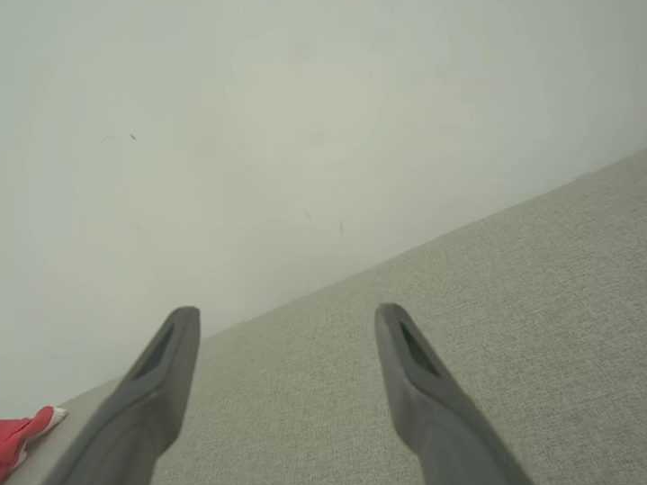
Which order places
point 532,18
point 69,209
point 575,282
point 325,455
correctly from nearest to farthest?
point 325,455 < point 575,282 < point 532,18 < point 69,209

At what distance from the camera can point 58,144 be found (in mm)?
619

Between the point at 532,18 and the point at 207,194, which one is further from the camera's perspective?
the point at 207,194

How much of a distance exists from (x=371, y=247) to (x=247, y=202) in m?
0.18

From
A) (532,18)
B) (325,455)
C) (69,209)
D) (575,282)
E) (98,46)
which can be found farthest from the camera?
(69,209)

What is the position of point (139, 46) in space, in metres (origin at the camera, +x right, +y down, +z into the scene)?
(-0.227, -0.240, 0.565)

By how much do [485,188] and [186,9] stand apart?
42.2 cm

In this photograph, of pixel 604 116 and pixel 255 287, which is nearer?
pixel 604 116

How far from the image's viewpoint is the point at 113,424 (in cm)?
7.1

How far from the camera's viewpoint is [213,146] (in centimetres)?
59.7

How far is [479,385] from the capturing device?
24.3 cm

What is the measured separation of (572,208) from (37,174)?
0.68 meters

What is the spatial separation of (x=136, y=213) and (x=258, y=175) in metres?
0.20

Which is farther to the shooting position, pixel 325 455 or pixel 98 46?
pixel 98 46

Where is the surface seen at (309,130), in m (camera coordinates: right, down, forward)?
(-0.018, -0.139, 0.579)

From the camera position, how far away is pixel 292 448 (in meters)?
0.27

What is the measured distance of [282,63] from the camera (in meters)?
0.56

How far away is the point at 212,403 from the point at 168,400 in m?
0.31

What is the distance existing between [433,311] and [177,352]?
26.3cm

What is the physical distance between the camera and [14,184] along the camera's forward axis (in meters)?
0.65

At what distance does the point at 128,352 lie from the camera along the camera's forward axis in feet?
2.42

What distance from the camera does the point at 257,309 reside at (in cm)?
68.3

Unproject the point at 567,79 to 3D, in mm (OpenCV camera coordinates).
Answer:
(275, -182, 531)
